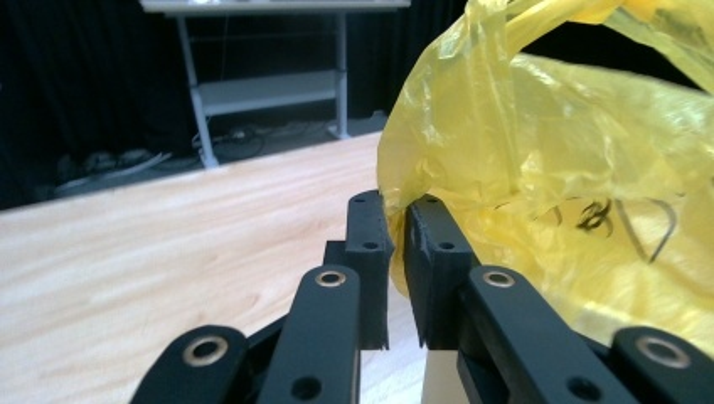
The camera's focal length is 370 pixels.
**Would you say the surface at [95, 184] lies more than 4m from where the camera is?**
No.

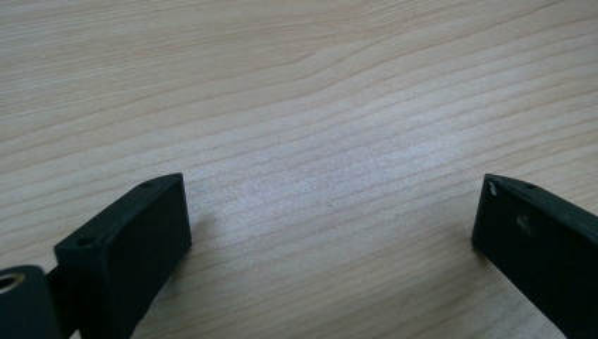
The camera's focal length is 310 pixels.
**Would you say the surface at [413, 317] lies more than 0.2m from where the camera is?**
No.

